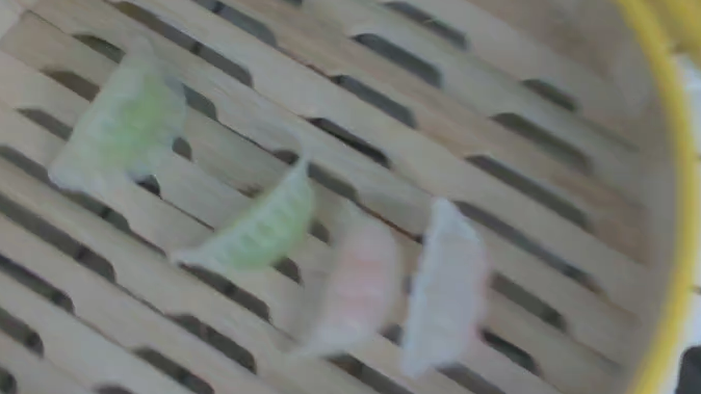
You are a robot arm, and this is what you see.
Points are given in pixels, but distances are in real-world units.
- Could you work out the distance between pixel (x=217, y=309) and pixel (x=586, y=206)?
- ~10.7 centimeters.
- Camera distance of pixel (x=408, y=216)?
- ~26.6 centimeters.
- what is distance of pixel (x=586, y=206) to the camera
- ~26.2 centimeters.
